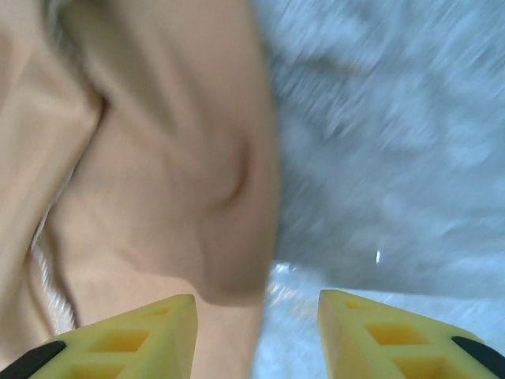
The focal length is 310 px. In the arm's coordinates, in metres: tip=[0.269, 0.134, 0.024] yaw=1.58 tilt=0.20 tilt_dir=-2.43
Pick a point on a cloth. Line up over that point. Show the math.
Cloth: pixel (140, 178)
Going straight down, the gripper lands at: (260, 285)
Offset right in the image ≈ -0.038 m
Offset up in the image ≈ 0.037 m
Image right, in the arm's axes = (cos(yaw), sin(yaw)) = (cos(1.58), sin(1.58)) = (-0.009, 1.000)
Image up, in the arm's axes = (-sin(yaw), cos(yaw)) = (-1.000, -0.009)
Move = offset right × image right + offset up × image up = -0.038 × (-0.009, 1.000) + 0.037 × (-1.000, -0.009) = (-0.037, -0.038) m
New position = tip + move = (0.269, 0.134) + (-0.037, -0.038) = (0.232, 0.096) m
Length of the move = √((-0.037)² + (-0.038)²) = 0.053 m
Lined up before moving (within 0.02 m)? 0.053 ≥ 0.02, so no
